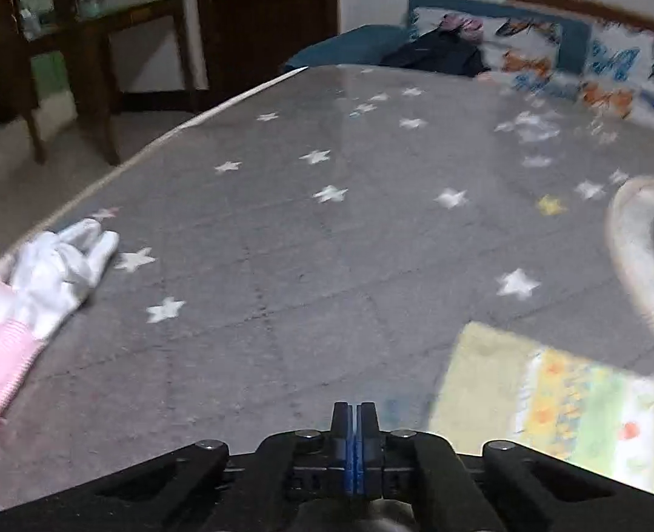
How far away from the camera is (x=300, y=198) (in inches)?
13.21

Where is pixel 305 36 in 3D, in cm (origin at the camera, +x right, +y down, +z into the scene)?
(-13.4, -126.9, 226.0)

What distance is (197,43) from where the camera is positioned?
7.899 feet

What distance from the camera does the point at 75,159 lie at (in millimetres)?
2345

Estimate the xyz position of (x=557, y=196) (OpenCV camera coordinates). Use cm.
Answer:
(18.5, -5.9, 32.9)

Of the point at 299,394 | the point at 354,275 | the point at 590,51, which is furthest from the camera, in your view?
the point at 590,51

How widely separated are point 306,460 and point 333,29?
7.654 feet

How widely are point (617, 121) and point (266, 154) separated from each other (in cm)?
46.6

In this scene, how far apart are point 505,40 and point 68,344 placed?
1.837 metres

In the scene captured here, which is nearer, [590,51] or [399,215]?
[399,215]

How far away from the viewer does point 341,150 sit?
1.319ft

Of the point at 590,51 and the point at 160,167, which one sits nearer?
the point at 160,167

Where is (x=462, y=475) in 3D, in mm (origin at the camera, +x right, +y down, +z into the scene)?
(26, 40, 77)

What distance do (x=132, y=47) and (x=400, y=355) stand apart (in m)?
3.081

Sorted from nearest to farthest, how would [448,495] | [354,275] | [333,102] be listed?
[448,495] → [354,275] → [333,102]

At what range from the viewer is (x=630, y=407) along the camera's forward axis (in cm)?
17.0

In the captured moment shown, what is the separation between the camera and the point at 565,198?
0.328 metres

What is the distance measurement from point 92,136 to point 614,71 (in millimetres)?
2928

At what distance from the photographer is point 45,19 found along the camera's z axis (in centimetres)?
324.3

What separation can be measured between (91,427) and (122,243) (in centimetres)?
15.7

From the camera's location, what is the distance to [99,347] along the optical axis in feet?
0.744

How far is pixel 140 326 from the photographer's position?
23.8cm
